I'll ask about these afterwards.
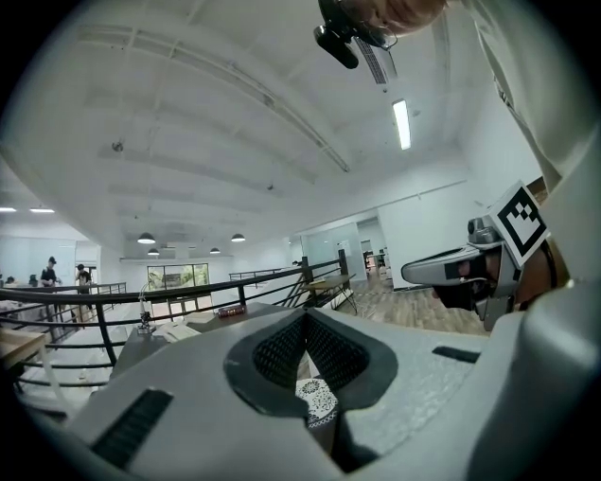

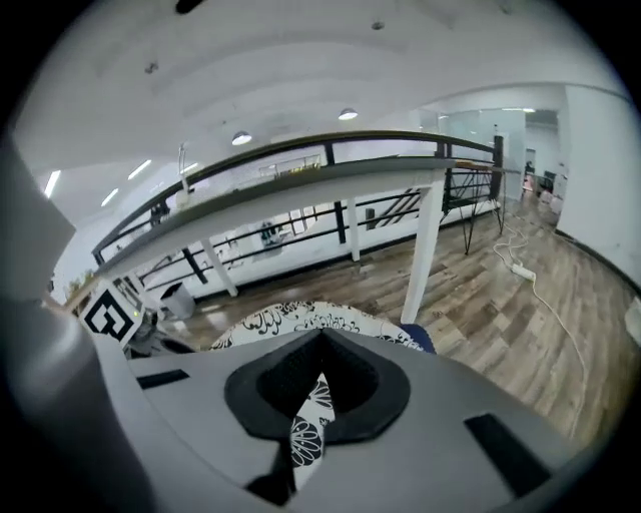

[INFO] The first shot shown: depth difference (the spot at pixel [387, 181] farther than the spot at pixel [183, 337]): 8.6 feet
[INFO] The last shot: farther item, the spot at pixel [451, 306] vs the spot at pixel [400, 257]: the spot at pixel [400, 257]
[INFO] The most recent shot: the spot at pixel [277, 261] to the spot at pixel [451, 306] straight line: 4.5 feet
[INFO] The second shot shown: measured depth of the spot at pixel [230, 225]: 1.0 feet
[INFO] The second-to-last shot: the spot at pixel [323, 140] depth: 8.3 feet
